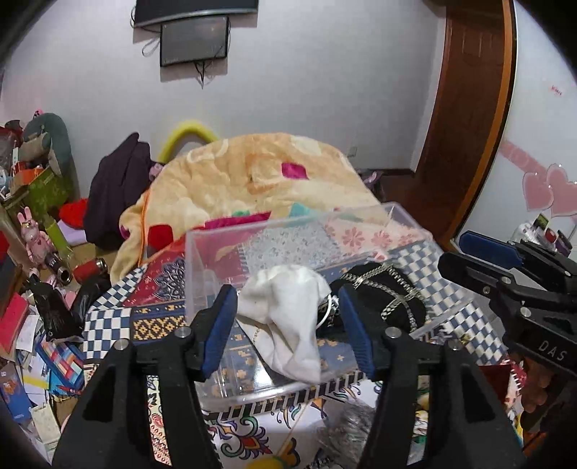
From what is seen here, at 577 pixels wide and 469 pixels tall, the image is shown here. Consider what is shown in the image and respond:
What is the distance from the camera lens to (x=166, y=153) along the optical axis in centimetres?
122.1

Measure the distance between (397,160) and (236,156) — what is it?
1916 mm

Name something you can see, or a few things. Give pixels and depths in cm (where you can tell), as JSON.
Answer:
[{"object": "white cloth", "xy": [289, 307], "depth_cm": 14.3}, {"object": "bed", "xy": [152, 318], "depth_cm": 20.7}, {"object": "clear plastic bin", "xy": [393, 220]}]

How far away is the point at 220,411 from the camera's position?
0.14 metres

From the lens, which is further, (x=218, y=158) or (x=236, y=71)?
(x=236, y=71)

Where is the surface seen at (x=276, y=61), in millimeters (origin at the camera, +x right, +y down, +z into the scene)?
(-80, -1083, 1099)

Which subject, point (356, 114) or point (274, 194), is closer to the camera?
point (274, 194)

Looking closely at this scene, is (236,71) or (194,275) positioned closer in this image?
(194,275)

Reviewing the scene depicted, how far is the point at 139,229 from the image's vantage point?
0.48 metres

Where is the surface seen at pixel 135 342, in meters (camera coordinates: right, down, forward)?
(-0.171, 0.123, 0.180)

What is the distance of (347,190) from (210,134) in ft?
3.41

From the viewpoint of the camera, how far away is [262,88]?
1199mm

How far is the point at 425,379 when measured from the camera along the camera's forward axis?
160 mm

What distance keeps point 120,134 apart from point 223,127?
71.3 cm

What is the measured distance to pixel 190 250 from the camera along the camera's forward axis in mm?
189

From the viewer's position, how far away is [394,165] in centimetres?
203.5

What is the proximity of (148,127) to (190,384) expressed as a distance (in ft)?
4.99

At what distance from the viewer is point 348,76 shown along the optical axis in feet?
4.25
